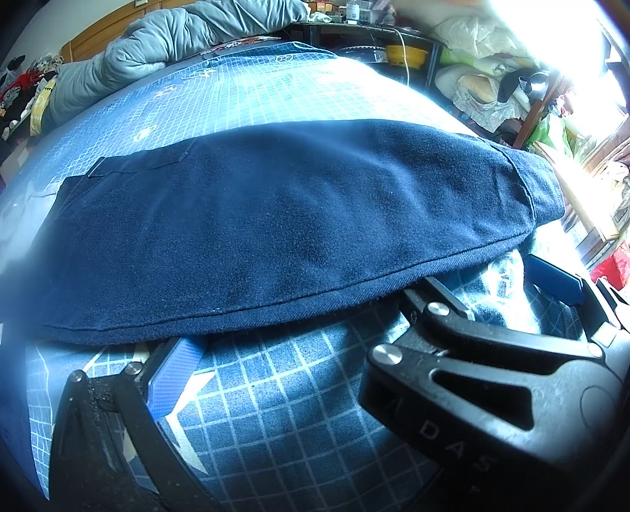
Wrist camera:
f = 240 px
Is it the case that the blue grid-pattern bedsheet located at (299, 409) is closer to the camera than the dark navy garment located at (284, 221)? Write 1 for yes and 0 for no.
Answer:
1
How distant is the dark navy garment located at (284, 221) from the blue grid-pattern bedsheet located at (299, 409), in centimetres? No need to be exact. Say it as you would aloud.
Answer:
Nine centimetres
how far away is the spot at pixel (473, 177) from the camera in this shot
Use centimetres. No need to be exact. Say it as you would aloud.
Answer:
Twelve centimetres
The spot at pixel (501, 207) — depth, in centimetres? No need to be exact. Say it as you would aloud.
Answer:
Twelve centimetres
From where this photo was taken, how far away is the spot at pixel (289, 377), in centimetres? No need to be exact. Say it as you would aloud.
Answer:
Ten centimetres
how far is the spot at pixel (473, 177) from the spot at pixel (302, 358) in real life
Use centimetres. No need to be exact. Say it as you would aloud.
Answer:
Fifteen centimetres
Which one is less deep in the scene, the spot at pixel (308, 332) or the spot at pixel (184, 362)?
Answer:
The spot at pixel (184, 362)
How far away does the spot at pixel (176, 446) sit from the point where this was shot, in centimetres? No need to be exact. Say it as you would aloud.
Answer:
Eight centimetres
